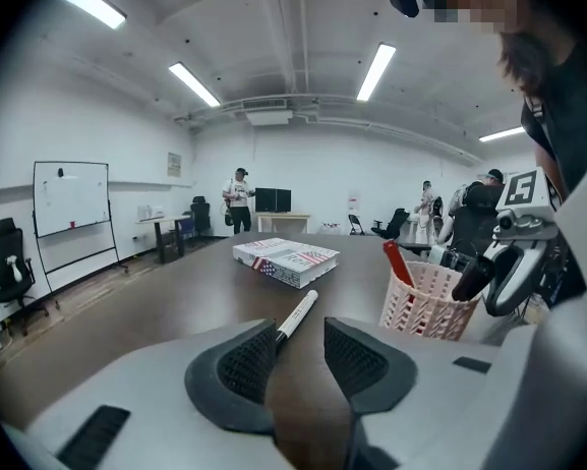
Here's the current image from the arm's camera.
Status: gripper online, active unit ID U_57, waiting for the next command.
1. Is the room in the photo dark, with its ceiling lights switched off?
No, the ceiling lights are on and the room is bright.
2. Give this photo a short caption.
Robot gripper at a table in a workspace
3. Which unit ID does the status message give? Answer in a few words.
U_57
4. distance the marker at pixel x=296, y=314 and the pen holder at pixel x=426, y=299
0.16 m
5. does the marker at pixel x=296, y=314 exceed 0.43 m in distance from the camera
No
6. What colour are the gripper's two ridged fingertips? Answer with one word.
Black
